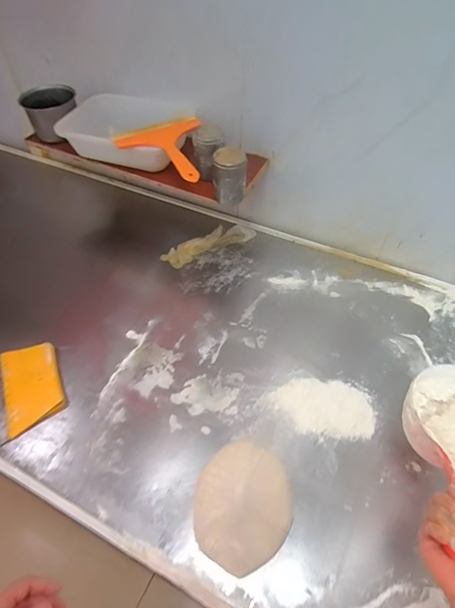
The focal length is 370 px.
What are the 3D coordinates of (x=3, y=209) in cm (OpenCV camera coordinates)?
(-80.7, -34.2, 135.0)

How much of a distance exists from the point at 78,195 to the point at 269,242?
874 millimetres

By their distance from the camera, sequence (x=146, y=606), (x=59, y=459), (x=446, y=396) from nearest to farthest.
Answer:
1. (x=446, y=396)
2. (x=59, y=459)
3. (x=146, y=606)

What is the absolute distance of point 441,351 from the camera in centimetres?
81.8

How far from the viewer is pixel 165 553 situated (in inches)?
22.39

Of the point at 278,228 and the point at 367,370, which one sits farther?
the point at 278,228

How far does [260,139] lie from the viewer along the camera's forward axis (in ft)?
3.12

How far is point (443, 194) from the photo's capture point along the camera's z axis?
0.84m

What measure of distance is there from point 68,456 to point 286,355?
458 mm

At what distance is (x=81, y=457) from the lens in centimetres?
65.9

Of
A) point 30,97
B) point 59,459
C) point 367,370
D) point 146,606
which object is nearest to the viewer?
point 59,459

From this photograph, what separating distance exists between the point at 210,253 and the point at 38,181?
82.1 cm

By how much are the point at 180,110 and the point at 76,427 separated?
832 mm

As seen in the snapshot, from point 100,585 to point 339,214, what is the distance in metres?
1.37

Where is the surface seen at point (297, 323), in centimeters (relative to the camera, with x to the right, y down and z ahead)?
(15.9, 4.5, 85.1)

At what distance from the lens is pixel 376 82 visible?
31.67 inches

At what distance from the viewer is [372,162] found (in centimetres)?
88.8

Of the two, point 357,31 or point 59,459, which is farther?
point 357,31

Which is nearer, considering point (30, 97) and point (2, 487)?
point (30, 97)

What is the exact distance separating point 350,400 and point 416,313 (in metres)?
0.31

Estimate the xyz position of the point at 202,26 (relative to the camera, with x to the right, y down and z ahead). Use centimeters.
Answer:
(-6.0, -67.2, 90.7)

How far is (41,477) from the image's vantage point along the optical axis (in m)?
0.64

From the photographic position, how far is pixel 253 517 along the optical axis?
0.55 metres
